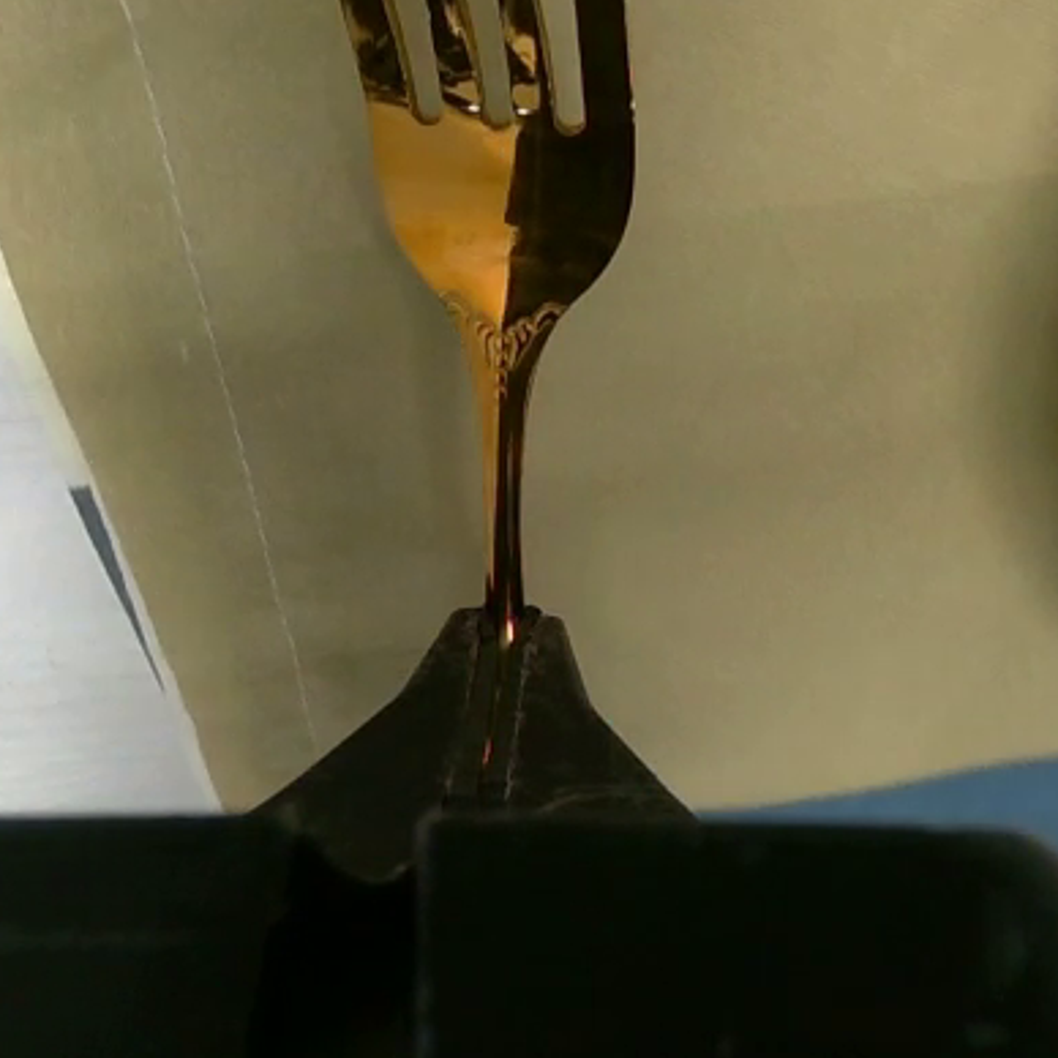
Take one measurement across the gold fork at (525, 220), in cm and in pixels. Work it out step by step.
Physical span ≈ 2.4 cm
Edges: (404, 250), (632, 195)
Span in the image = √((632 - 404)² + (250 - 195)²) = 235 px
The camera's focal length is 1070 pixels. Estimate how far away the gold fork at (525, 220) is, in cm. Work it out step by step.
Distance = focal length × physical span / span in the image = 1070 × 2.4 / 235 = 10.9 cm
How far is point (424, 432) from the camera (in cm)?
14.7
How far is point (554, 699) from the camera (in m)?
0.11
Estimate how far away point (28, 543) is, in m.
0.15
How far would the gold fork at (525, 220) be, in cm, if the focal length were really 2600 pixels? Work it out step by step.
Distance = focal length × physical span / span in the image = 2600 × 2.4 / 235 = 26.6 cm
